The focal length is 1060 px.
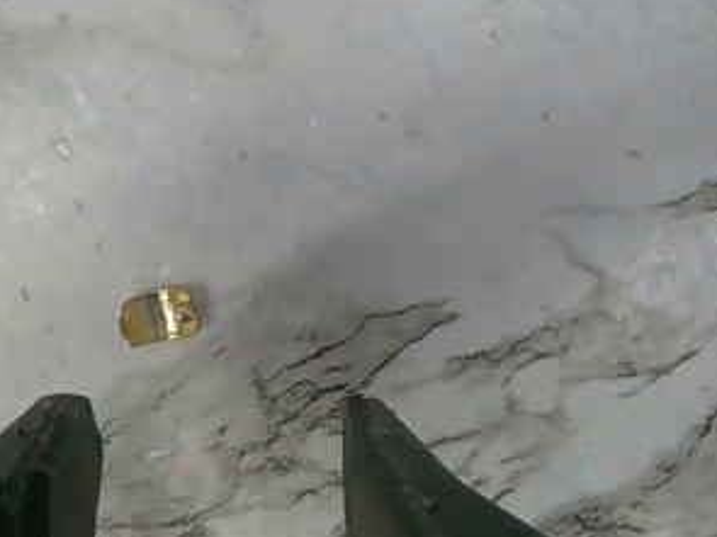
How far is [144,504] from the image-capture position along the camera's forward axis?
202 mm

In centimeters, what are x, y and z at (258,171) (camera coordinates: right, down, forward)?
(-1.8, -1.7, 18.8)

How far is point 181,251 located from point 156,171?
15 millimetres

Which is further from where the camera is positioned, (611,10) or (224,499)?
(224,499)

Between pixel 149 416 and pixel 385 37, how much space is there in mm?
83

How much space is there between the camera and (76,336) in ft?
0.641

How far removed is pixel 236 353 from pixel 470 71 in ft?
0.215

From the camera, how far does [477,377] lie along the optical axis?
19.4 cm

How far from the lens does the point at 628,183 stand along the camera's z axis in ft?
0.611

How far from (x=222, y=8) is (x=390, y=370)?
7.1cm

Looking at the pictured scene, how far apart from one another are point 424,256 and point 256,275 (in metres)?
0.030

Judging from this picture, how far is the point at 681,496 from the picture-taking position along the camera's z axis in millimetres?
198

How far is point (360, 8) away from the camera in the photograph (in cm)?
18.2

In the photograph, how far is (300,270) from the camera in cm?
19.1

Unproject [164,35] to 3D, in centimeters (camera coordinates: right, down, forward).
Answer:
(-3.4, -4.1, 18.3)

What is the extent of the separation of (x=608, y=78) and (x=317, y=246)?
57 mm

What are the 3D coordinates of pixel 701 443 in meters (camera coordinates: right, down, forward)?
(0.061, 0.032, 0.195)

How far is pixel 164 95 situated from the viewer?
0.186m

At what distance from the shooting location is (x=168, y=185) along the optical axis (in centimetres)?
18.9
